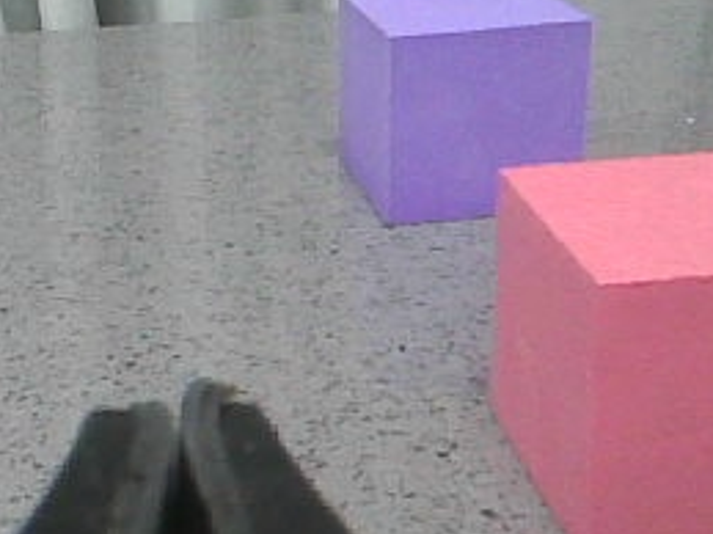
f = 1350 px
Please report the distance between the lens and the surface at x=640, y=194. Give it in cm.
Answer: Roughly 28.0 cm.
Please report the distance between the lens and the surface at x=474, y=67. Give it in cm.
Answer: Roughly 39.9 cm.
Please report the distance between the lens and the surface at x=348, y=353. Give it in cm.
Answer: Roughly 34.1 cm.
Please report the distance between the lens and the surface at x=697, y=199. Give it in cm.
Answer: Roughly 27.8 cm.
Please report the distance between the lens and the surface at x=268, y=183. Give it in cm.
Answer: Roughly 44.9 cm.
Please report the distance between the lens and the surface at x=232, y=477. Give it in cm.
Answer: Roughly 10.4 cm.
